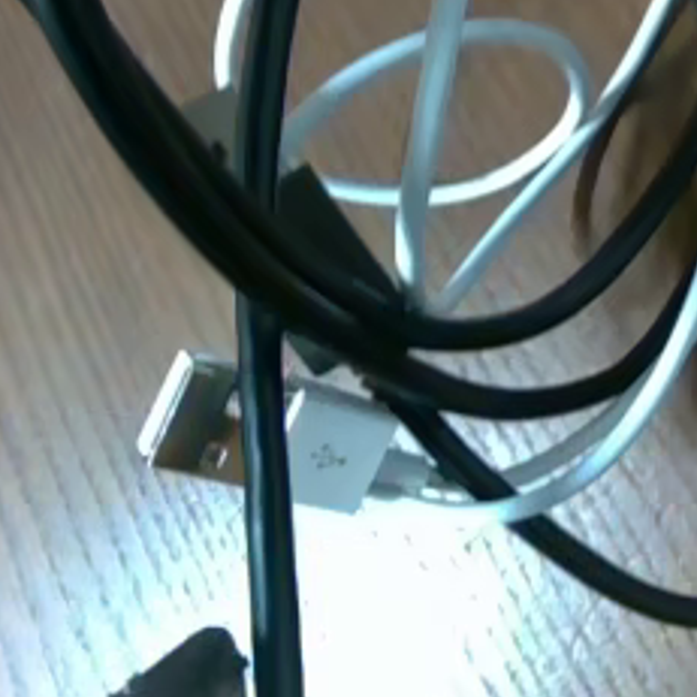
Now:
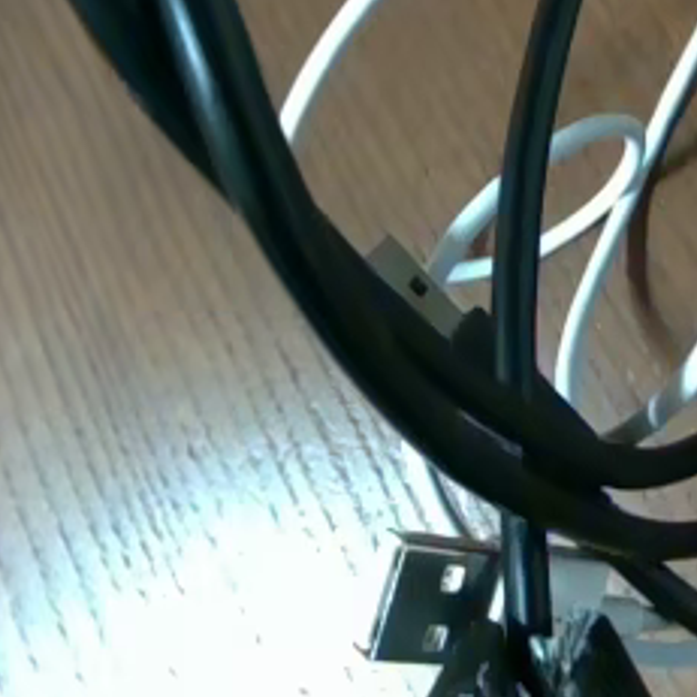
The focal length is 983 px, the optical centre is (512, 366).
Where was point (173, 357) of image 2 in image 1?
[178, 296]
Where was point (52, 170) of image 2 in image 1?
[64, 129]
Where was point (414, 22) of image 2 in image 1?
out of view
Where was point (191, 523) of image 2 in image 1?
hidden
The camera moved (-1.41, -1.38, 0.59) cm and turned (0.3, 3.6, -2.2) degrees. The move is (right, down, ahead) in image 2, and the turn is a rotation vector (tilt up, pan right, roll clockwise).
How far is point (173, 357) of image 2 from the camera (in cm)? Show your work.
In image 1: (178, 296)
Lens distortion: small
Without the rotation = (178, 296) rotated by (-0.3, -3.6, 2.2) degrees = (111, 285)
Shift in y = 285 − 357 = -72 px
Pixels from centre = 285 − 366 = -81 px
Depth = (focal length × move down − pixels from centre × move ahead) / shift = (983 × (-1.38) − (-81) × 0.59) / (-72) = (-1356.54 − (-47.79)) / (-72) = -1308.75 / (-72) = 18.2 cm
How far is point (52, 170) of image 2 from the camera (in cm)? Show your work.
In image 1: (64, 129)
Lens distortion: small
Without the rotation = (64, 129) rotated by (-0.3, -3.6, 2.2) degrees = (-2, 108)
Shift in y = 108 − 170 = -62 px
Pixels from centre = 108 − 366 = -258 px
Depth = (focal length × move down − pixels from centre × move ahead) / shift = (983 × (-1.38) − (-258) × 0.59) / (-62) = (-1356.54 − (-152.22)) / (-62) = -1204.32 / (-62) = 19.4 cm
